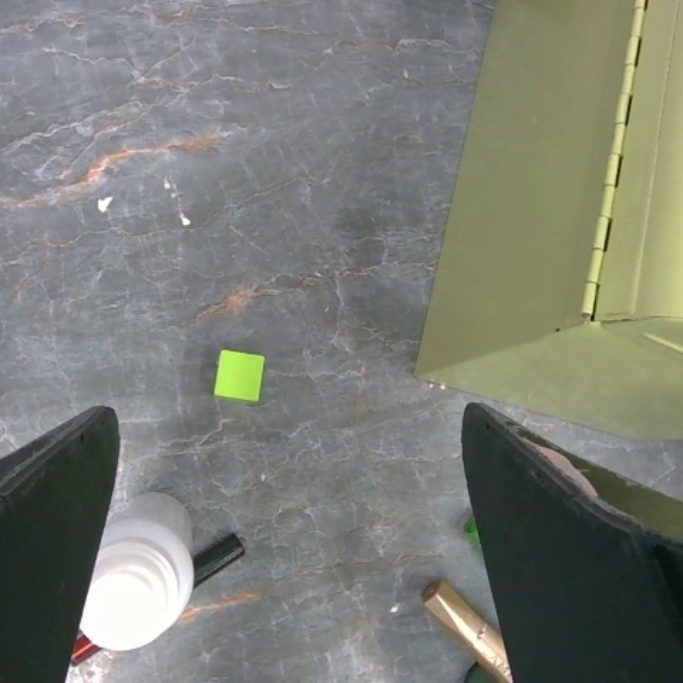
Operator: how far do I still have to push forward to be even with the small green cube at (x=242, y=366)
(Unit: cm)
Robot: 12.2 cm
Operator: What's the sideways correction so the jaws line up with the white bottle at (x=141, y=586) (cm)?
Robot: 4.7 cm left
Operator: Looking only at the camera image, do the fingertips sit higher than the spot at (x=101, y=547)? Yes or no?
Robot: yes
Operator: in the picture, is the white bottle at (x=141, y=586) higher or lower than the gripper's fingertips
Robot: lower
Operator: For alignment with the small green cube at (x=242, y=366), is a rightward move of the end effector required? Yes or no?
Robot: no
